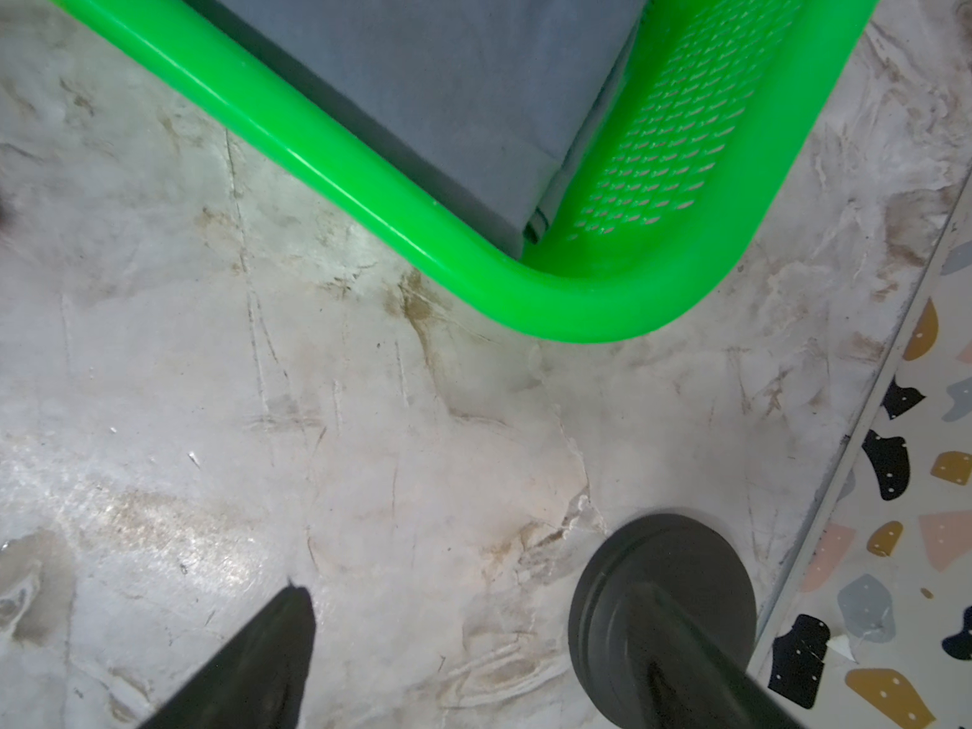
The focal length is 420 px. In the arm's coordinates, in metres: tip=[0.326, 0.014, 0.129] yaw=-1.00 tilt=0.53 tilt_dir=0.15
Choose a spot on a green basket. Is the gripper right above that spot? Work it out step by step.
Green basket: at (736, 64)
Going straight down, the gripper lands at: (422, 481)
Error right in the image ≈ 0.113 m
Error up in the image ≈ 0.163 m
Image right, in the arm's axes = (cos(yaw), sin(yaw)) = (cos(-1.00), sin(-1.00)) = (0.540, -0.841)
Image up, in the arm's axes = (-sin(yaw), cos(yaw)) = (0.841, 0.540)
Move = error right · image right + error up · image up = 0.113 · (0.540, -0.841) + 0.163 · (0.841, 0.540) = (0.198, -0.007) m
Goal = tip + move = (0.326, 0.014) + (0.198, -0.007) = (0.524, 0.007) m
Length of the move = √(0.198² + (-0.007)²) = 0.198 m
Lined up (within 0.02 m)? 0.198 ≥ 0.02, so no
